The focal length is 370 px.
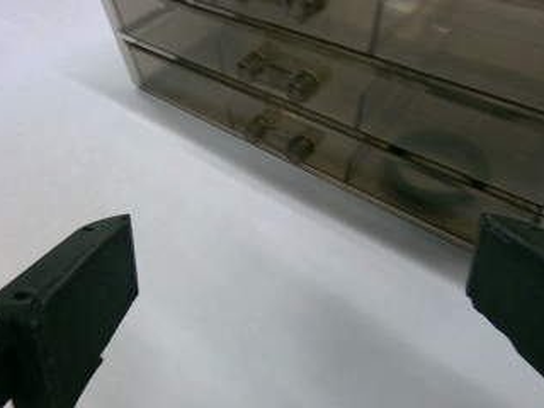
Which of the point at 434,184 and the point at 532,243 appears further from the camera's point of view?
the point at 434,184

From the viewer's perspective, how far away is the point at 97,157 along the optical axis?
0.204 m

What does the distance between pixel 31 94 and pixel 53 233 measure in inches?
4.91

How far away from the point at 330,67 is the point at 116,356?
0.447 ft

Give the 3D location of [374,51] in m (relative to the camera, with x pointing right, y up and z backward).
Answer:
(0.035, 0.051, -0.124)

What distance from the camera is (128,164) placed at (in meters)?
0.200

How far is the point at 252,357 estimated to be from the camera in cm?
13.7

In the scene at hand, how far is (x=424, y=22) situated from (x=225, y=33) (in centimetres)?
8.4

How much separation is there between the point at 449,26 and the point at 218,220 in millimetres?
118

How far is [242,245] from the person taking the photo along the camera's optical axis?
0.166 meters

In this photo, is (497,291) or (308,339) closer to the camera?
(497,291)

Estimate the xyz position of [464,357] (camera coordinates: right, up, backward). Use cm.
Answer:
(7.0, -5.6, -13.3)

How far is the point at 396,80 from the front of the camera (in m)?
0.126

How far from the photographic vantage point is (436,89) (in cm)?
12.0

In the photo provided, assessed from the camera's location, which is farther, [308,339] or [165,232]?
[165,232]

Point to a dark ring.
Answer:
(436,167)

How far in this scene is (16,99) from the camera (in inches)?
9.49

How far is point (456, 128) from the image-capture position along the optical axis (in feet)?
0.411
